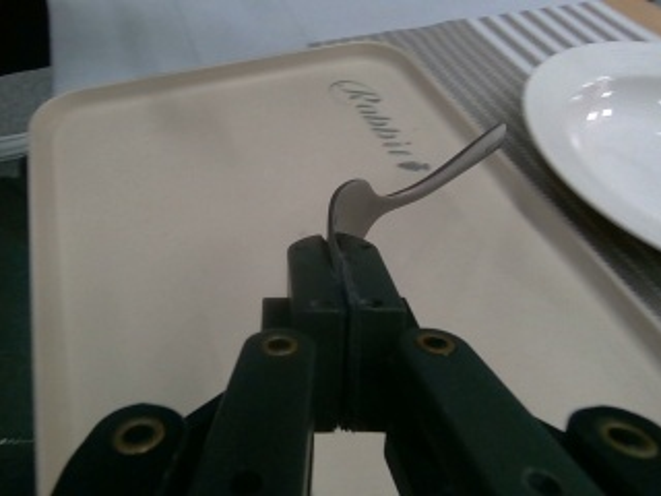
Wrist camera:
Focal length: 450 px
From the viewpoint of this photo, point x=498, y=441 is five centimetres away.
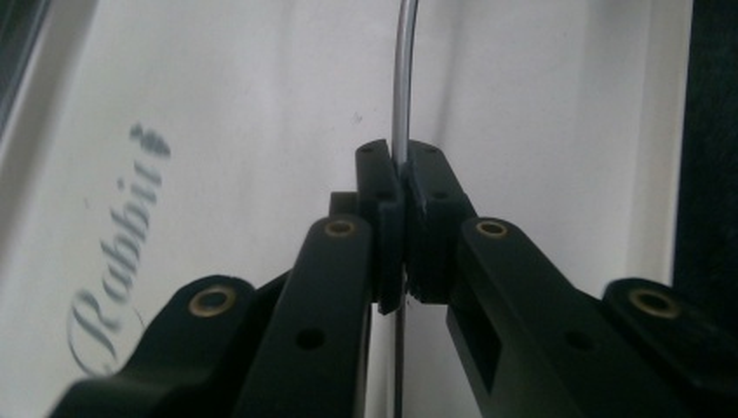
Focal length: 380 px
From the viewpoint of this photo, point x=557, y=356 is five centimetres away.
